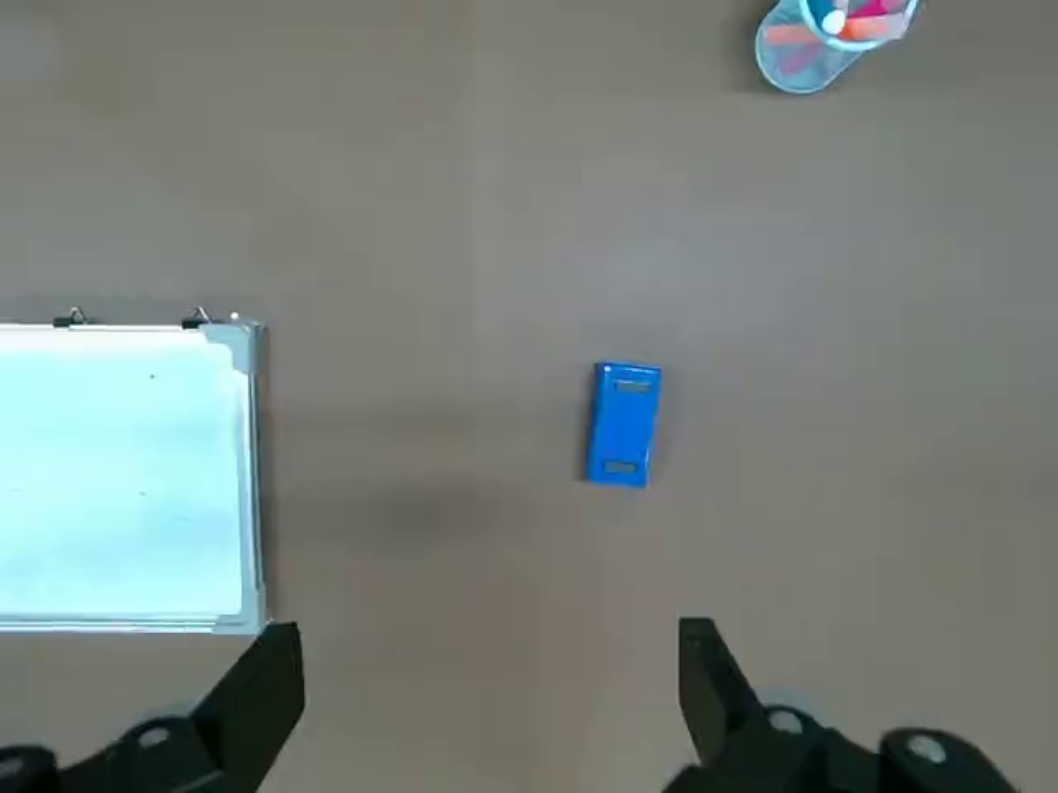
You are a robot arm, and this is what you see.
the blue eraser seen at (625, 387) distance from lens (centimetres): 56.1
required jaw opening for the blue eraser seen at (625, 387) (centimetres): 5.4
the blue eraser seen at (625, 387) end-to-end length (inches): 4.2
